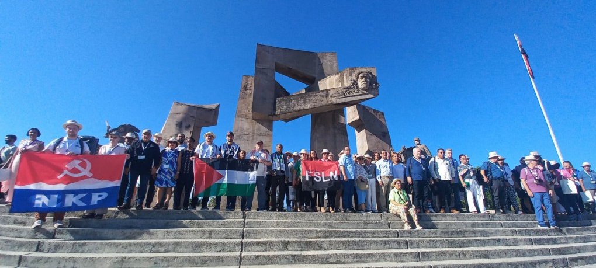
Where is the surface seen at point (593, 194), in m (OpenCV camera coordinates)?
(11.13, 2.27, 9.62)

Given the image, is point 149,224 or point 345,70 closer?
point 149,224

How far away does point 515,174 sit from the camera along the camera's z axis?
880 cm

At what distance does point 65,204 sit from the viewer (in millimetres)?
4785

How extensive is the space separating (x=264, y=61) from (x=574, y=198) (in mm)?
13315

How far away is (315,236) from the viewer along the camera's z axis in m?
5.19

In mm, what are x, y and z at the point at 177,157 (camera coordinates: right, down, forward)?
(-3069, 612, 6523)

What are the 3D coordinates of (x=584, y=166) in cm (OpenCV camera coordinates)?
(1115, 127, 993)

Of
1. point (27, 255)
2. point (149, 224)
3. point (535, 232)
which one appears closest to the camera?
point (27, 255)

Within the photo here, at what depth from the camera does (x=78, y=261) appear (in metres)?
3.84

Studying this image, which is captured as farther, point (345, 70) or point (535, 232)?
point (345, 70)

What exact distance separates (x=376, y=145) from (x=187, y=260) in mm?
10809

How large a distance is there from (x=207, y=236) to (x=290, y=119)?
8.53 m

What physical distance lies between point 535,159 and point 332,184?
6091 millimetres

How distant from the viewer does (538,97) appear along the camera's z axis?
14594 mm

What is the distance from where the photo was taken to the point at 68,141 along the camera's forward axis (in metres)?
5.38

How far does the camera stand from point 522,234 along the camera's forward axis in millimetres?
6695

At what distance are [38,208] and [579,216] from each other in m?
15.0

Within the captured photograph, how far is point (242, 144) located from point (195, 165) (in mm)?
4867

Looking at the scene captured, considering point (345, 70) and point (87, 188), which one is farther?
point (345, 70)

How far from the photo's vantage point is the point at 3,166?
19.4 ft

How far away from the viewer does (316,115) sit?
43.2 feet

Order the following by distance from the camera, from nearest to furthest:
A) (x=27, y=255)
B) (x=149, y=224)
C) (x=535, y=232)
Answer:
(x=27, y=255)
(x=149, y=224)
(x=535, y=232)
